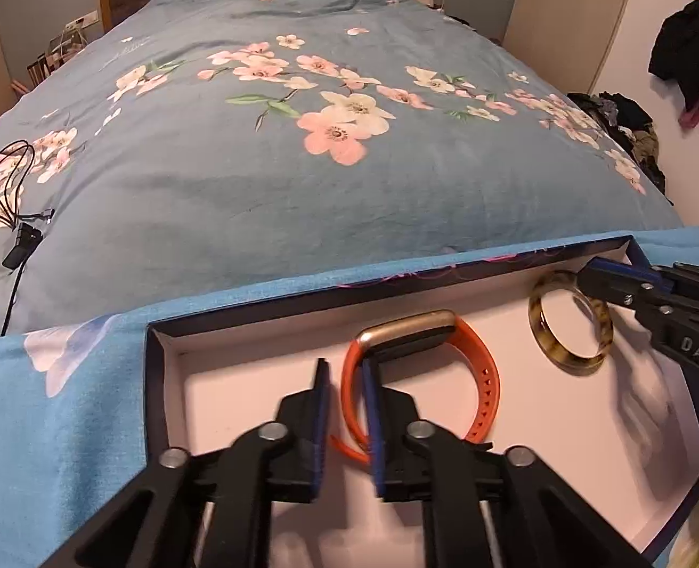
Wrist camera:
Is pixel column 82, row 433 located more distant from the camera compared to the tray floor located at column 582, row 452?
No

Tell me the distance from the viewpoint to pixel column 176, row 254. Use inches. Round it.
10 inches

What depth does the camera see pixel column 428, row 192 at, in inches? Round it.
12 inches

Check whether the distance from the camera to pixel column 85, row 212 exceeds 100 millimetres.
Yes

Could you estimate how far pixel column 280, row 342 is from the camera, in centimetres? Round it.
14 centimetres

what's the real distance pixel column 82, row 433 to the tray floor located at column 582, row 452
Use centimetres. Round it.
24 centimetres

